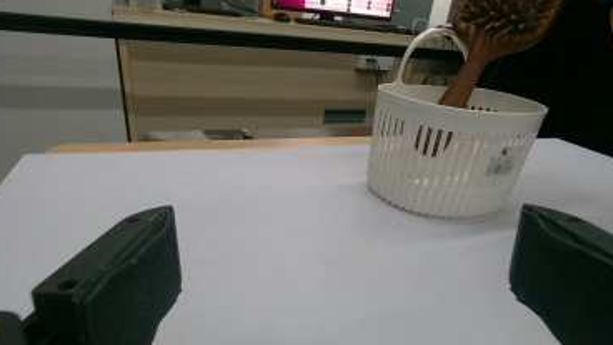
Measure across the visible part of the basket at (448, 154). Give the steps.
Actual span ≈ 14.4 cm
Edge pixels: (377, 98), (524, 163)
Span in the image = √((524 − 377)² + (163 − 98)²) = 161 px
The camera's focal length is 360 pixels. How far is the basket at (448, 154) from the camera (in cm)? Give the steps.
Distance = focal length × actual span ÷ span in the image = 360 × 14.4 ÷ 161 = 32.2 cm
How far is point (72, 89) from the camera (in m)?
1.19
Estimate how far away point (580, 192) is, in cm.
42.1
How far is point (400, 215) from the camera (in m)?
0.33
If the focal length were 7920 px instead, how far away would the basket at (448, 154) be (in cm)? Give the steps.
Distance = focal length × actual span ÷ span in the image = 7920 × 14.4 ÷ 161 = 708.4 cm
